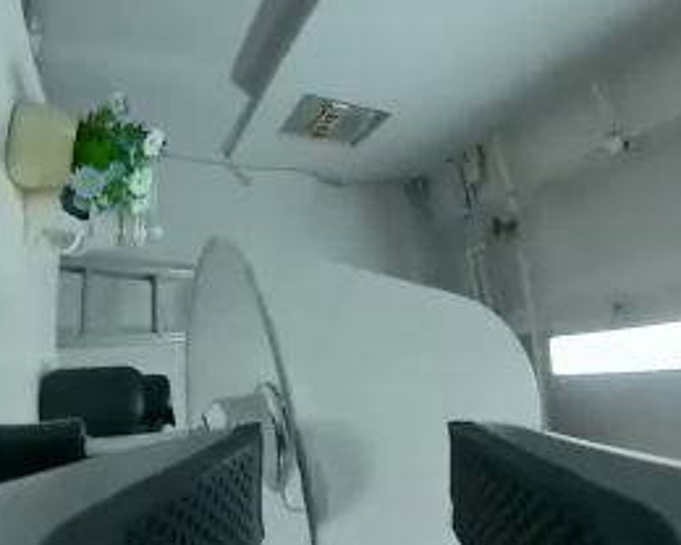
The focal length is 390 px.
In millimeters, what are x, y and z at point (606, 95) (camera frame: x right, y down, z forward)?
(1522, -982, 1840)

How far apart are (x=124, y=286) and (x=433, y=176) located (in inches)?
91.63

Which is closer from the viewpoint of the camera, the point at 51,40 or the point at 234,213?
the point at 51,40

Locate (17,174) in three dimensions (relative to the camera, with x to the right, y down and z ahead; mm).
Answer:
(-386, -106, 390)

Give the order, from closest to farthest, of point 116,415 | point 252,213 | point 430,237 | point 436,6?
point 116,415 < point 436,6 < point 252,213 < point 430,237

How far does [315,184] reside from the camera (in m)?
2.79

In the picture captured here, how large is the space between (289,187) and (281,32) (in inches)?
47.02

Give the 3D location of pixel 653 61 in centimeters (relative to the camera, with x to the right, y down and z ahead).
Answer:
(167.9, -109.2, 157.3)

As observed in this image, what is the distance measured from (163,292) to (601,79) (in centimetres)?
279.5

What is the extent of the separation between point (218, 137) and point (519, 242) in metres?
1.98

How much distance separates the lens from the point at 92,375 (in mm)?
614

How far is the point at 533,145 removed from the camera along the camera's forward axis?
7.599ft

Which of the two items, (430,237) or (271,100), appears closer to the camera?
(271,100)

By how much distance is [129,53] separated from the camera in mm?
1573

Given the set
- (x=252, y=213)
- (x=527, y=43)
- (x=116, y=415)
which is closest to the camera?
(x=116, y=415)

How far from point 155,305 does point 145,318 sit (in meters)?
0.09

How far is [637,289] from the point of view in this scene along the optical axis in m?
1.90

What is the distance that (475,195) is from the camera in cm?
270.5

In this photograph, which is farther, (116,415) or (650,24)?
(650,24)

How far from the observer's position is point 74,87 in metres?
1.70

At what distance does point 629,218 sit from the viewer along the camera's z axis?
1.92 metres

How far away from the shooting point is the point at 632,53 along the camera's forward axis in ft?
5.45

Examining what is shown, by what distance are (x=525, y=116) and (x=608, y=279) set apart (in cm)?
114.4
